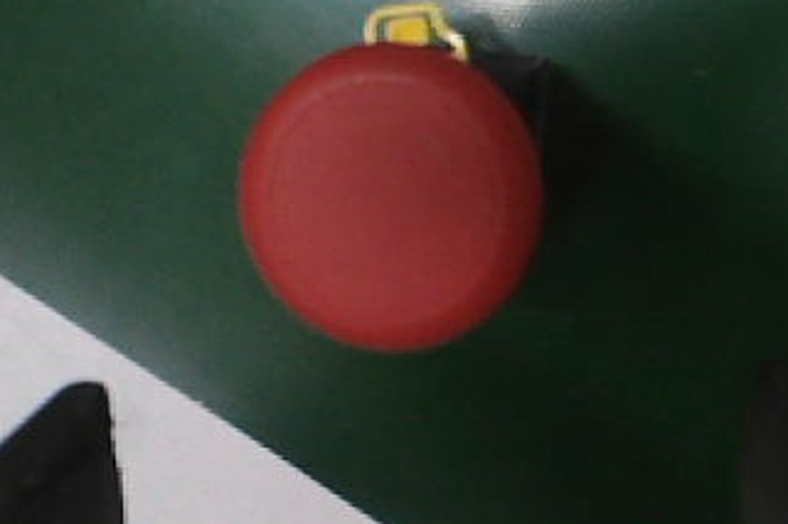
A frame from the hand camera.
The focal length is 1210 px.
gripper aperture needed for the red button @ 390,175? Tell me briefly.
The red button @ 390,175 has a width of 35 mm.
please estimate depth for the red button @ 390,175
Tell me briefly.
Along the camera's viewing axis, the red button @ 390,175 is 140 mm out.
